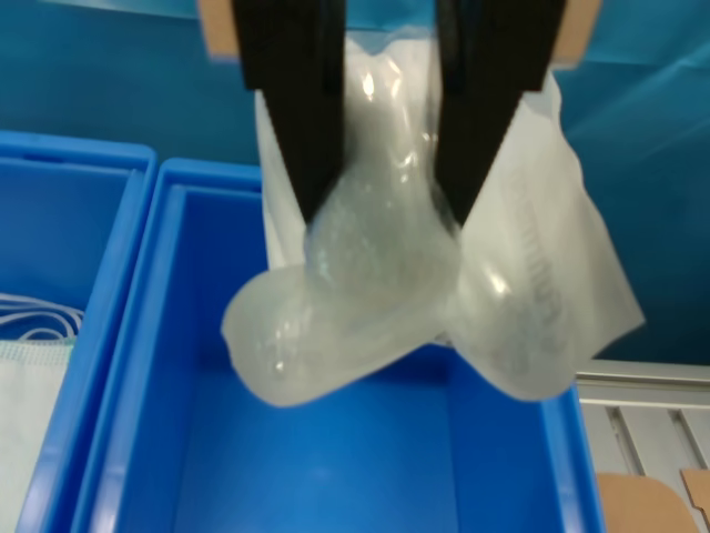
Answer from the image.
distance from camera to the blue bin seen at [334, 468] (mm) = 333
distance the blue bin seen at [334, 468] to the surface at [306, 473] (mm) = 14
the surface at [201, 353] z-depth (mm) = 351
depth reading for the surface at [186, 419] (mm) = 321
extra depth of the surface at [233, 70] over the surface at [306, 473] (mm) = 80
